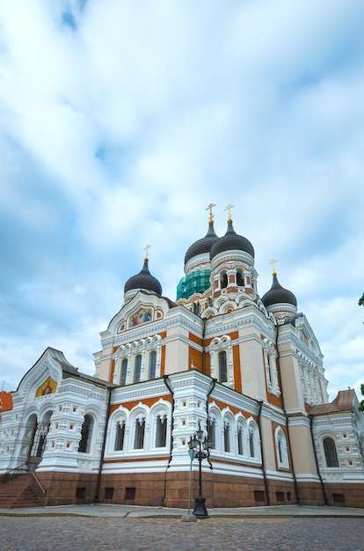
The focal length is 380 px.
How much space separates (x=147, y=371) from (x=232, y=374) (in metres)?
4.74

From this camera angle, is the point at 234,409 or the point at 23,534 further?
the point at 234,409

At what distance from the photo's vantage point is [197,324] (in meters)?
23.0

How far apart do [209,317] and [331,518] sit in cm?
1437

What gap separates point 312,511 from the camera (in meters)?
14.6

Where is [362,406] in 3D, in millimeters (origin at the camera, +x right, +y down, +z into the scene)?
(6050, 4372, 12852)

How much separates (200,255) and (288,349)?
45.5 ft

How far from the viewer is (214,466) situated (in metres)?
14.4

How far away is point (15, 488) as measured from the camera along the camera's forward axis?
575 inches

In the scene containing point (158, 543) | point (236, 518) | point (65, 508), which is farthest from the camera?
point (65, 508)

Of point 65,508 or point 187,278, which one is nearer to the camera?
point 65,508

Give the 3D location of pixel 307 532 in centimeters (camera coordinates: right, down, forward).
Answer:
(271, 555, 831)

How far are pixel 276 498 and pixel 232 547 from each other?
13713 mm

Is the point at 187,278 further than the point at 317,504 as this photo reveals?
Yes

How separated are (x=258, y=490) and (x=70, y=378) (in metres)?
9.56

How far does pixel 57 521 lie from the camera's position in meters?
9.11

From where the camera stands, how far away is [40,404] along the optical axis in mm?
17266

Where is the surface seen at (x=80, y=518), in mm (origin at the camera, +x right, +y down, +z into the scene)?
(-2572, 6156, 9719)

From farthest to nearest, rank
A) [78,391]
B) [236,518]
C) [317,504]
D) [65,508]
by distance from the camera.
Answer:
[317,504] > [78,391] > [65,508] > [236,518]

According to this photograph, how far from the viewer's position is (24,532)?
24.2 ft

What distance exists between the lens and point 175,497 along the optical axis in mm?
13156

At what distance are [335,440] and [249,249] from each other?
13.6m

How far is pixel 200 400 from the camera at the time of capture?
1503cm
